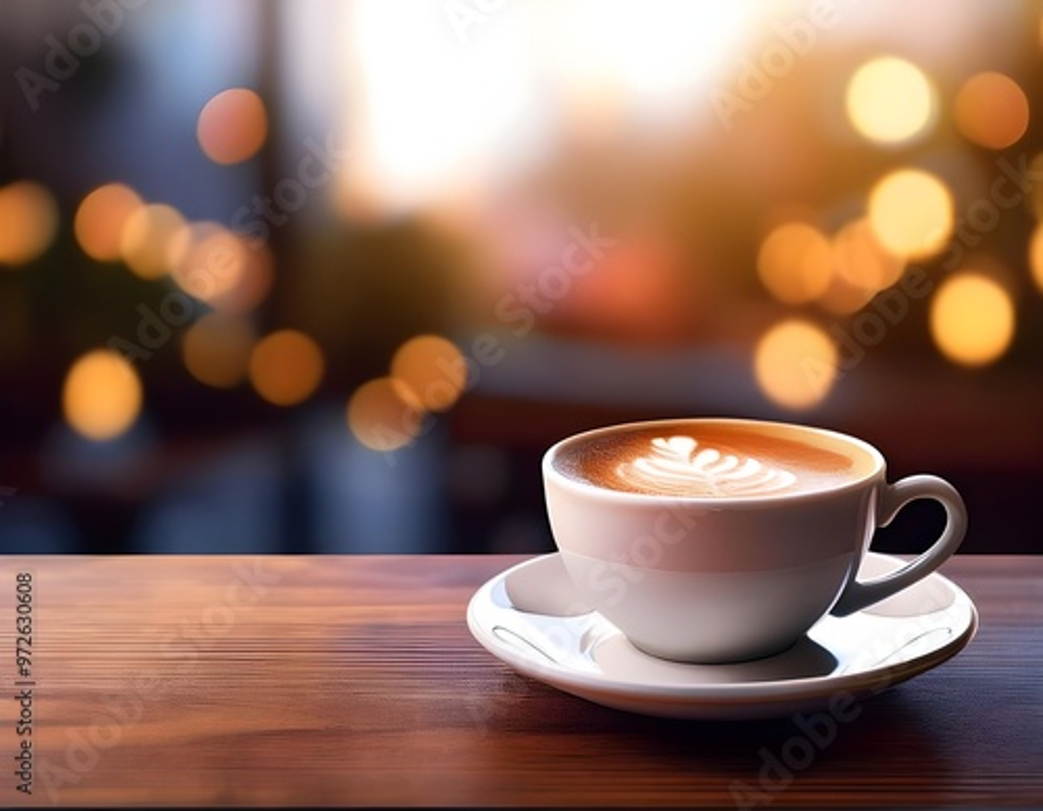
physical length of the coffee cup rim	10.4 cm.
line length the coffee cup rim at 712,501 to the white coffee cup at 726,530	0.9 cm.
viewer distance to the white coffee cup	56.0 cm.
the white coffee cup real-world length	12.3 cm.
